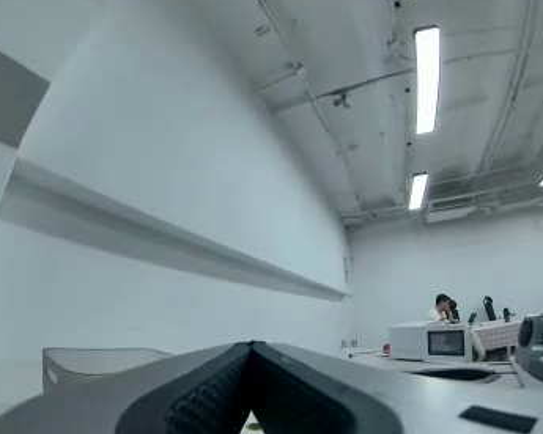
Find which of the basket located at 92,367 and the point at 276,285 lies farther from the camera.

That's the point at 276,285.

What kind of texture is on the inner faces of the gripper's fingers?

A dark, bumpy textured pattern

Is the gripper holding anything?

No, it doesn't appear to be holding anything

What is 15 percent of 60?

15 percent of 60 is 9.

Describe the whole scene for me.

This is a wide-angle view of a bright room with white walls and a high white ceiling with exposed pipes and long lights. Dark gripper fingers are in the foreground at the bottom, with an open bin to the left. On the right, a white microwave and other items sit in front of a dark-haired person in the background.

